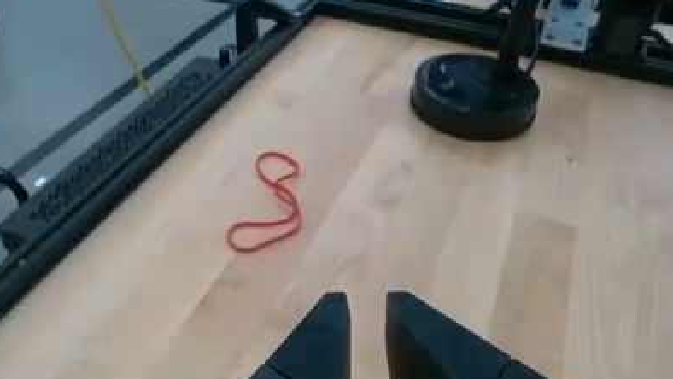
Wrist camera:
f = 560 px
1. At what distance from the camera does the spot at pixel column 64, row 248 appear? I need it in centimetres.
39
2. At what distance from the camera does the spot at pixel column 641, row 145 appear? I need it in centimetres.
54
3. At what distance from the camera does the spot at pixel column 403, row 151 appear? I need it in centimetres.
52
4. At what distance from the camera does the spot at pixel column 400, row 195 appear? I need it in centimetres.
47
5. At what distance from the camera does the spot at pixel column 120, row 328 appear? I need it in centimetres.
35
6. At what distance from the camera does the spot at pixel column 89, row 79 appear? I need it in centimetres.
220
